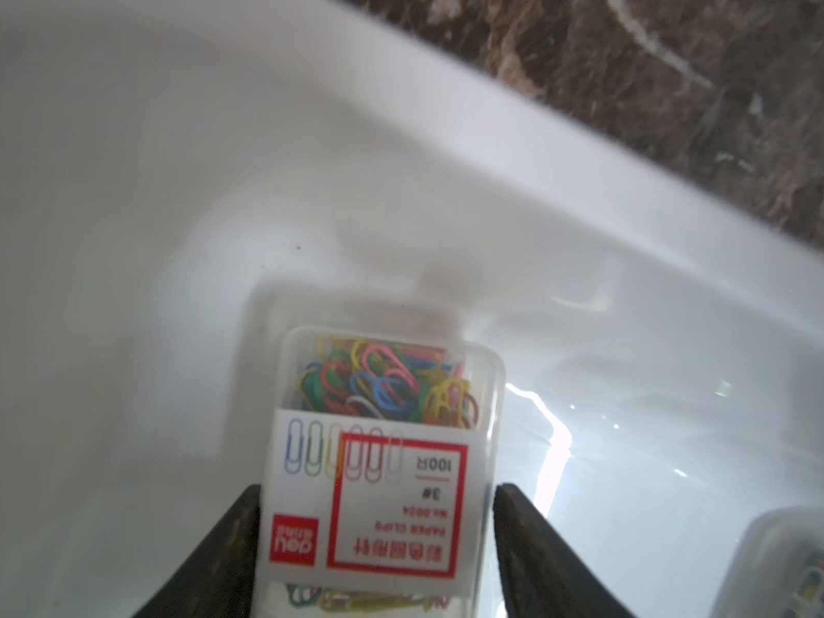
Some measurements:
Which vertical way does the arm shift, in its camera's picture, to aim straight at the clip box at (383, 455)?
Answer: up
